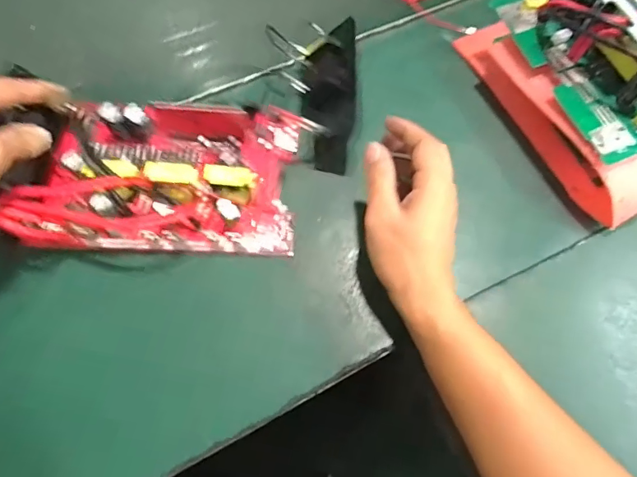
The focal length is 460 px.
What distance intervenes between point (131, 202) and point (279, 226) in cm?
11.8

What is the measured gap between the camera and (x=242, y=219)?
0.388m

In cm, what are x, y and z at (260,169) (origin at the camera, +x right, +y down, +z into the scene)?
(-4.7, -6.0, 39.9)

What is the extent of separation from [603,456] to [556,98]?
10.33 inches

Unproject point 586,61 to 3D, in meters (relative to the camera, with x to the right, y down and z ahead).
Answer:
(0.229, -0.151, 0.362)

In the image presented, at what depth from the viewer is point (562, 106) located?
0.352m

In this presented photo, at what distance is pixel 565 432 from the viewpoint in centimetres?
26.5

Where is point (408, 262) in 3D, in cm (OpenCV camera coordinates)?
(6.3, 1.5, 30.9)

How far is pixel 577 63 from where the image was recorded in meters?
0.364

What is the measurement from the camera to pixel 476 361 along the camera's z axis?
11.37 inches

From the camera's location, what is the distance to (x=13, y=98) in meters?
0.349

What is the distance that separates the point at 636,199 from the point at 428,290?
0.669 feet

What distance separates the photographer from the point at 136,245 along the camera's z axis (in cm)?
38.0

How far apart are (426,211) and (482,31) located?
0.252 m

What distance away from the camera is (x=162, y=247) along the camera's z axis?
1.249 ft

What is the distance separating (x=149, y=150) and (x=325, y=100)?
155 mm

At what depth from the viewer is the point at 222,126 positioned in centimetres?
40.7

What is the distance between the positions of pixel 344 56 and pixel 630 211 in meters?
0.282

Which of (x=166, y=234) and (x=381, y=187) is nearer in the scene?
(x=381, y=187)
